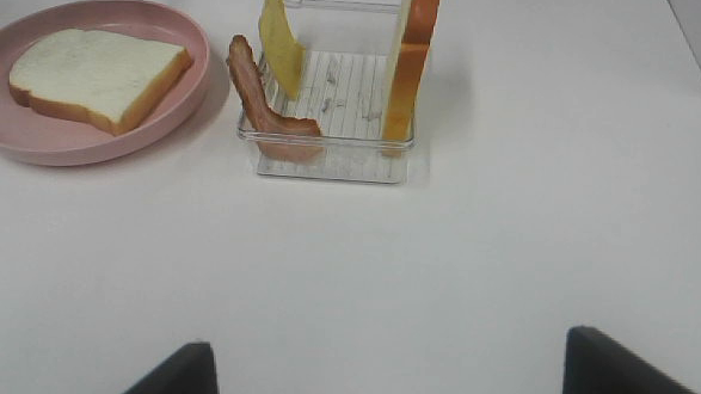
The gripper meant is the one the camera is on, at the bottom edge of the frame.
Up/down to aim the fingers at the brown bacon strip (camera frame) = up
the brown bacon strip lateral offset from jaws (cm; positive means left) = 9.4
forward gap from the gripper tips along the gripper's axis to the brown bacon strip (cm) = 35.0
